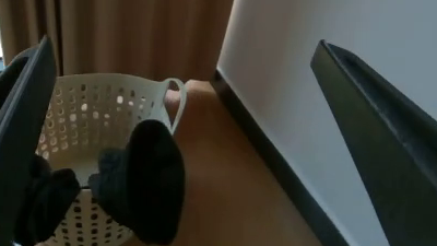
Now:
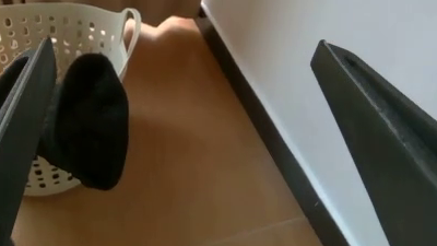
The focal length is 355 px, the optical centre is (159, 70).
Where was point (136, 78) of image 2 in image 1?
hidden
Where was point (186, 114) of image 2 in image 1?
[212, 170]
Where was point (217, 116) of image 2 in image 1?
[241, 171]
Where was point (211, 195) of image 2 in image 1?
out of view
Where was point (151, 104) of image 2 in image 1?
hidden
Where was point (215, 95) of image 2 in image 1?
[237, 151]
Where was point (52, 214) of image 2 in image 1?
out of view
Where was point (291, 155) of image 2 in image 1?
[315, 206]
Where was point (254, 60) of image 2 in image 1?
[272, 119]
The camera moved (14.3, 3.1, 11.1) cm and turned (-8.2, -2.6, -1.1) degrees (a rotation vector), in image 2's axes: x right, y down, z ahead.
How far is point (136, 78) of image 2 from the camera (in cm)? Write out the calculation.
In image 1: hidden, so can't triangulate
Depth by eye ≈ 118.1 cm
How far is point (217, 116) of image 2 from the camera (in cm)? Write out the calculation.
In image 1: (241, 171)
Lens distortion: small
With the camera's turn undone = (241, 171) rotated by (8.2, 2.6, 1.1) degrees = (254, 120)
Shift in x = 254 − 217 = 37 px
Pixels from centre = 254 − 159 = 95 px
Depth = (focal length × move right − pixels from centre × move ahead) / shift = (355 × 14.3 − 95 × 11.1) / 37 = (5076.5 − 1054.5) / 37 = 4022 / 37 = 108.7 cm
